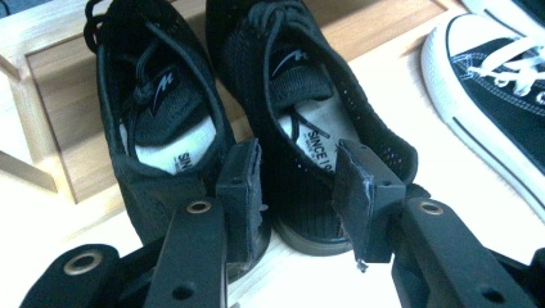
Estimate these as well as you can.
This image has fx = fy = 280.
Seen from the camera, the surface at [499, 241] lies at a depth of 0.213 m.
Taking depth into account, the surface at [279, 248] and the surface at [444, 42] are 0.244 m apart.
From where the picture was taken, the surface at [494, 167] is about 0.238 m away.
